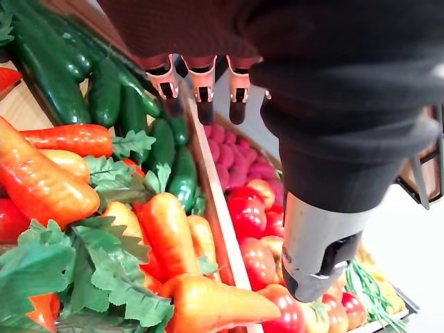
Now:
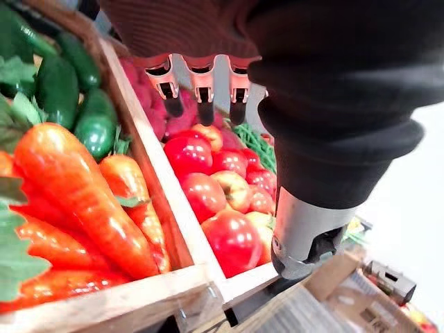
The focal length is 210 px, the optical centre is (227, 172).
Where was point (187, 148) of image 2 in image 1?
[246, 210]
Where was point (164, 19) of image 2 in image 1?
on the gripper
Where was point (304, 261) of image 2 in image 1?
on the gripper
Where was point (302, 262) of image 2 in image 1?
on the gripper
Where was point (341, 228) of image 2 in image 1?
on the gripper
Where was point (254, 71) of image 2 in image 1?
on the gripper
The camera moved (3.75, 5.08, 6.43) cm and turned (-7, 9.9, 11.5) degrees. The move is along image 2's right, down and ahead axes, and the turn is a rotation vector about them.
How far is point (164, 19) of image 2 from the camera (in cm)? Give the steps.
In image 1: it moves with the camera, so can't triangulate
Estimated depth ≈ 6.9 cm
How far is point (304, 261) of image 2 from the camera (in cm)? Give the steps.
In image 1: it moves with the camera, so can't triangulate
Estimated depth ≈ 9.3 cm
